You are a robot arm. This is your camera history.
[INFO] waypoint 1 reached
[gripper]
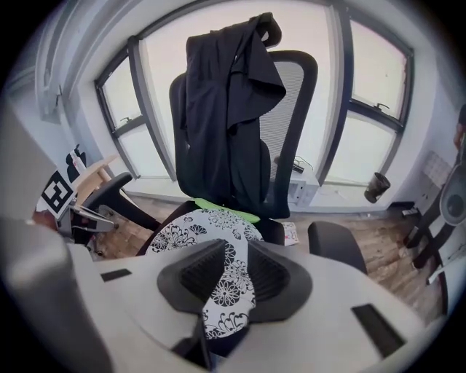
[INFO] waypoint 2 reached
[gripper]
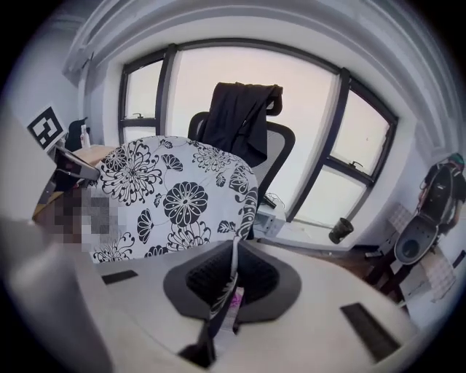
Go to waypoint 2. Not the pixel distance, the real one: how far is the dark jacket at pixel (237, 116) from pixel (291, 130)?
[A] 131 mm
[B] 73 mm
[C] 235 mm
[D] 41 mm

C

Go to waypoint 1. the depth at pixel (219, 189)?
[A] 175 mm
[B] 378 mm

B

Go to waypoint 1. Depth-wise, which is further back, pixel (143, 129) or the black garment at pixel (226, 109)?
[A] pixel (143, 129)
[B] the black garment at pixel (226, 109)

A

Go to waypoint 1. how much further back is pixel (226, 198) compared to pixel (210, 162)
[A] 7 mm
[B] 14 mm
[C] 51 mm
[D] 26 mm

C

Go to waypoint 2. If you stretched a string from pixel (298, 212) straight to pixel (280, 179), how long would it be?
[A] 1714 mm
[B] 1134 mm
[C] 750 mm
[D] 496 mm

D

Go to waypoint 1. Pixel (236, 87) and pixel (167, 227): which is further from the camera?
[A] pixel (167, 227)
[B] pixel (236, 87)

A

